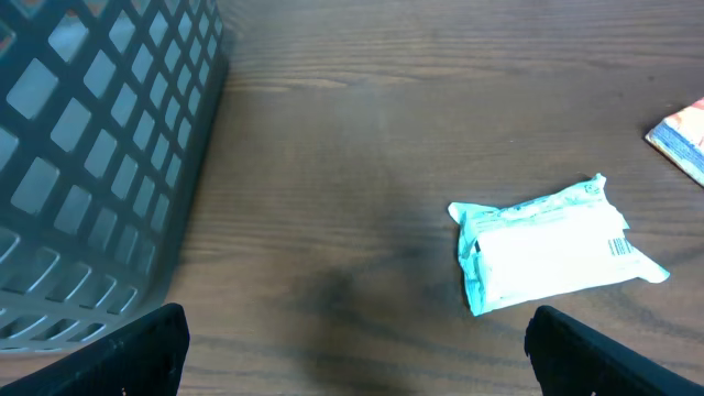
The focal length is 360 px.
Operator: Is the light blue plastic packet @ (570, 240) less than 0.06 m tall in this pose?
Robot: Yes
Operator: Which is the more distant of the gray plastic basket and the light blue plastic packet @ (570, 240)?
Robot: The light blue plastic packet
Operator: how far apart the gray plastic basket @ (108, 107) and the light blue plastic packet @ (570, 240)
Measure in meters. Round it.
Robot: 0.29 m
